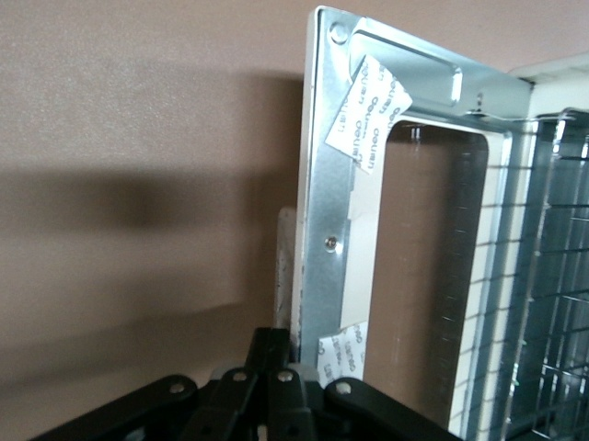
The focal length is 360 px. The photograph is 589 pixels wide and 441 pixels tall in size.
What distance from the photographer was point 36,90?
5.66 inches

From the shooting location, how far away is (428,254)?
0.26 metres

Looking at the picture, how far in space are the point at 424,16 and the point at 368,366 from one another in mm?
233

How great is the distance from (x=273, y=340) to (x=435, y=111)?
0.12 meters

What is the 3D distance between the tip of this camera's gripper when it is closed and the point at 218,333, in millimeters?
55

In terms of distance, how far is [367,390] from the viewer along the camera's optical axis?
99 millimetres

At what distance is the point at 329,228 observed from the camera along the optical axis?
0.13 m

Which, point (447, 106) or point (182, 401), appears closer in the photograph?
point (182, 401)

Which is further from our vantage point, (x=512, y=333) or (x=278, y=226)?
(x=512, y=333)

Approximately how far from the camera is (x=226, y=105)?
0.18 meters

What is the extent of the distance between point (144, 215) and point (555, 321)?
0.30m

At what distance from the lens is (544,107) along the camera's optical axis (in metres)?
0.20

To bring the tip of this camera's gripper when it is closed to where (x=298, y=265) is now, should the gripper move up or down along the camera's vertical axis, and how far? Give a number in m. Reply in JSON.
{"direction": "up", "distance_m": 0.037}

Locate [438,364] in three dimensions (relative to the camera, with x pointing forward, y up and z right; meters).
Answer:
(0.268, -0.109, 0.106)

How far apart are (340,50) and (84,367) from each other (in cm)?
18.2

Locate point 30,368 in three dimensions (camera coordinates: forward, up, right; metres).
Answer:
(0.161, -0.068, -0.123)

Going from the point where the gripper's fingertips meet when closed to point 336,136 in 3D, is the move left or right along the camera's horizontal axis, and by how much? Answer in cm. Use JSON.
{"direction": "right", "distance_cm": 2.3}

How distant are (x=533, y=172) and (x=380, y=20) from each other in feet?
0.43

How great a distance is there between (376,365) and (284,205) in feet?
0.46

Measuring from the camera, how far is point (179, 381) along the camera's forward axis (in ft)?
0.34

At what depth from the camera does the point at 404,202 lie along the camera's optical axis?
0.24 metres

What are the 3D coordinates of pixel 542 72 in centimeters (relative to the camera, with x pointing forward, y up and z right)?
(19.3, 8.2, 13.4)

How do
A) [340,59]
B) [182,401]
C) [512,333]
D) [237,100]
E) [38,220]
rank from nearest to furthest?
1. [182,401]
2. [340,59]
3. [38,220]
4. [237,100]
5. [512,333]

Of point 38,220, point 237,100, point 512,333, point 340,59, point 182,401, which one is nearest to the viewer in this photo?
point 182,401

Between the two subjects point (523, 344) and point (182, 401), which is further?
point (523, 344)

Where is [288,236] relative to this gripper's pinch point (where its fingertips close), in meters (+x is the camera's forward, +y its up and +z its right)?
(0.011, 0.046, 0.005)

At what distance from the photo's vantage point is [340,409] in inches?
3.80
